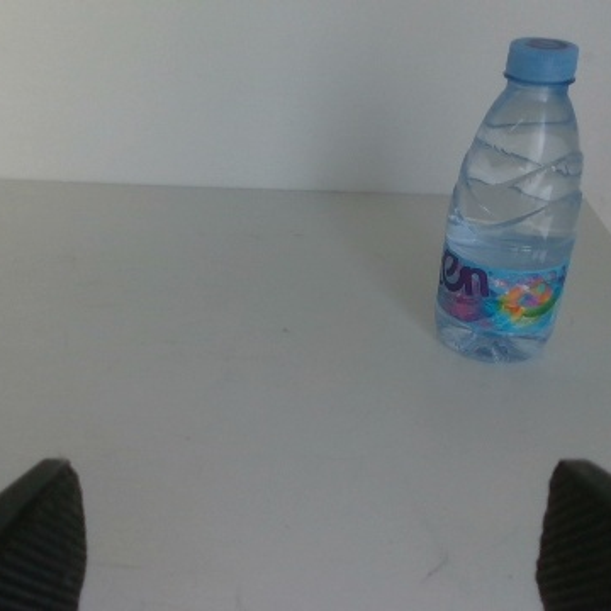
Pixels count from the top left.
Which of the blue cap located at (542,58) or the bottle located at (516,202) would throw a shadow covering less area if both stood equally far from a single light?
The blue cap
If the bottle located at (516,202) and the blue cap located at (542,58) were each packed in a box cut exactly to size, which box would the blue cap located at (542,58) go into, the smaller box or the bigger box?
The smaller box
